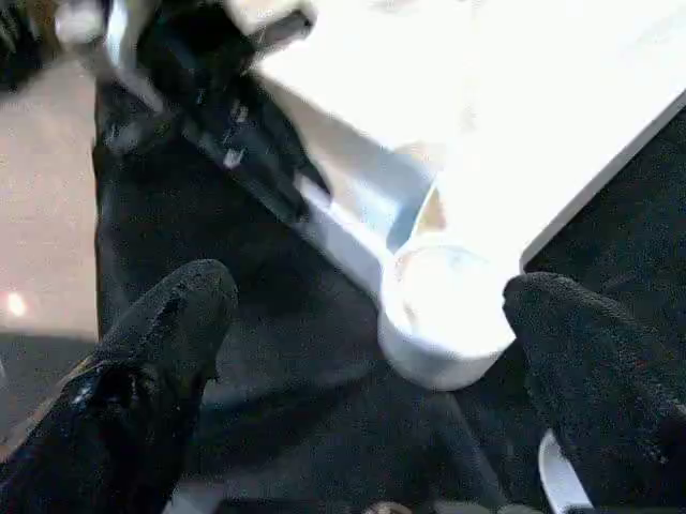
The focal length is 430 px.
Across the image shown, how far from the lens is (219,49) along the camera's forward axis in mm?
156

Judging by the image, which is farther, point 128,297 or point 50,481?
point 128,297

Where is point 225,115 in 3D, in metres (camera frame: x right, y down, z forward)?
(-0.049, -0.061, 0.174)

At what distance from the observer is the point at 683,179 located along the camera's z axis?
222mm

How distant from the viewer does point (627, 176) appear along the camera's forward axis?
0.22 metres

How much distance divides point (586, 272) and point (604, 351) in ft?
0.45

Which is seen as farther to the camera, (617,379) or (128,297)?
(128,297)

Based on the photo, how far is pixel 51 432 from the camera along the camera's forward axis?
0.05 metres

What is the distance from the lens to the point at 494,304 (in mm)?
149

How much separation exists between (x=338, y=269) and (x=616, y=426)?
141 millimetres

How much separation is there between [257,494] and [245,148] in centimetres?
13.1

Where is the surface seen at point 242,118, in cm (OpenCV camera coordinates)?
(-4.2, -6.0, 17.5)

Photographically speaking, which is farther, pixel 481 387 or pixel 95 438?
pixel 481 387

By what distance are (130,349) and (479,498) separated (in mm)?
125

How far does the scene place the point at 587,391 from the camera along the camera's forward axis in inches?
2.77

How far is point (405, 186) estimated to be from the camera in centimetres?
20.2

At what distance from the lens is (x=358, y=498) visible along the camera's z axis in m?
0.14
